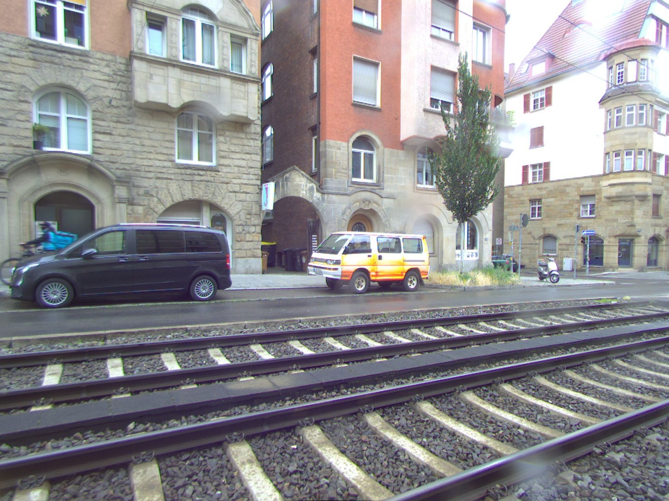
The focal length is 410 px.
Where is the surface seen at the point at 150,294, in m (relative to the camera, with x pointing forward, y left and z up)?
(10.82, 4.83, -1.12)

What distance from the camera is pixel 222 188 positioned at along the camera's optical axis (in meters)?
15.5

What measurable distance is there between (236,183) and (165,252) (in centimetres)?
621

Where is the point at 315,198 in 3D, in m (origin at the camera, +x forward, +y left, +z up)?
(17.64, 0.80, 2.14)

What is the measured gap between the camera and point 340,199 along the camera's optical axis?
1829 centimetres

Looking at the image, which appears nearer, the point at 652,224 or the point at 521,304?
the point at 521,304

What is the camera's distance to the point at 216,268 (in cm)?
1080

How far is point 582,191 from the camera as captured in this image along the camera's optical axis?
114ft

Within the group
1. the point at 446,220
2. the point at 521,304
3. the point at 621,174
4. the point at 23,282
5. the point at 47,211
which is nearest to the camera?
the point at 23,282

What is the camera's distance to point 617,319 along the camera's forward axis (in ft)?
31.2

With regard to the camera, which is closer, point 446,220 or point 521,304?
point 521,304

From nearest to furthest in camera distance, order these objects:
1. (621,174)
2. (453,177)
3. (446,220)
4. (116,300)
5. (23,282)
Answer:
(23,282)
(116,300)
(453,177)
(446,220)
(621,174)

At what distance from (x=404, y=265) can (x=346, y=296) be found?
257 cm

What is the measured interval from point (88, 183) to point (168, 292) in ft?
16.6

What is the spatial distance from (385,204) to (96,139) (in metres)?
12.0

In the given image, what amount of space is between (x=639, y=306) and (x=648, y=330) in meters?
4.62

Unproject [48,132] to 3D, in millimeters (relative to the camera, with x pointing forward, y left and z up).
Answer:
(13432, 9288, 3689)

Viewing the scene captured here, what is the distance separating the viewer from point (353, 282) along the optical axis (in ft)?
43.3

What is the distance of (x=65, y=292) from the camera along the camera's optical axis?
9192mm

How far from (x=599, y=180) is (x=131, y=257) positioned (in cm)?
3586

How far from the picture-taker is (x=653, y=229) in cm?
3378

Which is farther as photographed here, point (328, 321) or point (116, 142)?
point (116, 142)

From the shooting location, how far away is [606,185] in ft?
107
